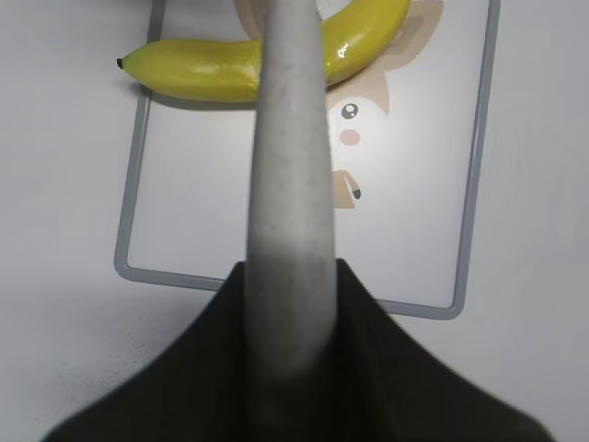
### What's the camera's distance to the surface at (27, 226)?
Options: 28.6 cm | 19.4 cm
28.6 cm

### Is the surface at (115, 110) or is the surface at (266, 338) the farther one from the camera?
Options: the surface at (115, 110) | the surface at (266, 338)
the surface at (115, 110)

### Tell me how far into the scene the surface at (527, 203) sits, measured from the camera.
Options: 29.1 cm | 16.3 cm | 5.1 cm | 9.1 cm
29.1 cm

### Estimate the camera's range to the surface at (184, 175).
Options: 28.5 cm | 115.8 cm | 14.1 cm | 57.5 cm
28.5 cm

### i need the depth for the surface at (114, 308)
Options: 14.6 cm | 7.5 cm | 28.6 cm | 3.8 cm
28.6 cm

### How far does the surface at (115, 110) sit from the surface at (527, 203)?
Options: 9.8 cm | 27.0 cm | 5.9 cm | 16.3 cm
27.0 cm

